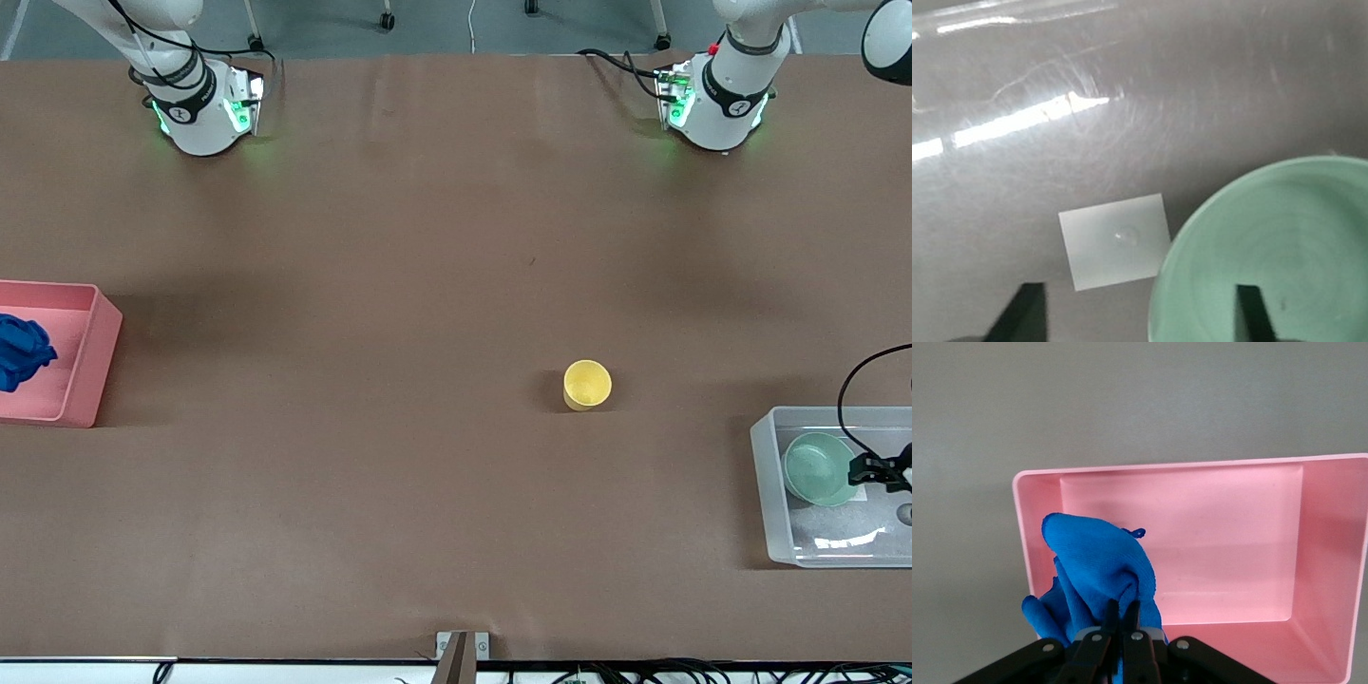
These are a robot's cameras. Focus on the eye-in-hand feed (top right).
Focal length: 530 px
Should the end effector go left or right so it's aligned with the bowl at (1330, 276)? Right, that's it.
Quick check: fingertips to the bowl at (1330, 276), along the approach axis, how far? 68 millimeters.
